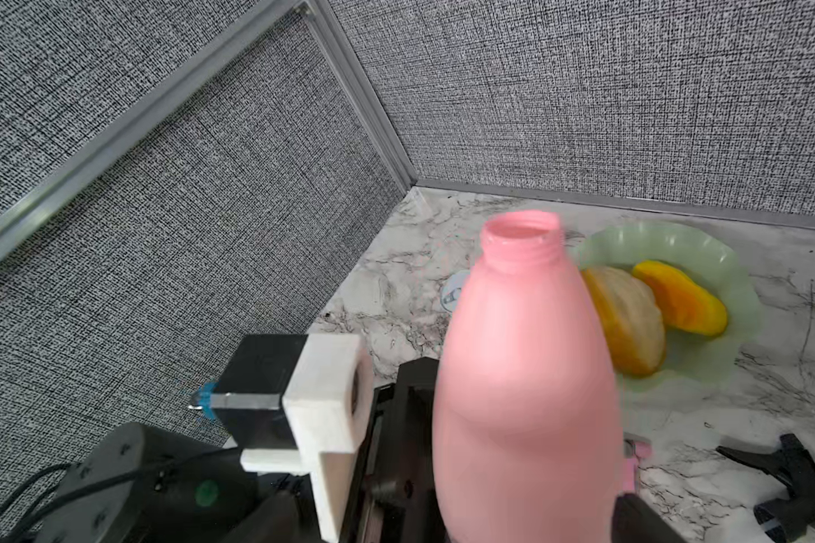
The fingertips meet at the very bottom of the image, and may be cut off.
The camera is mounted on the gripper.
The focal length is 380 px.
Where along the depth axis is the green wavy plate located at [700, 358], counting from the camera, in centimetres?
40.7
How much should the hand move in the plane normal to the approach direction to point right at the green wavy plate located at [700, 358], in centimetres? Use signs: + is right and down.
(26.1, 14.1)
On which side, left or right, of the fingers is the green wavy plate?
right
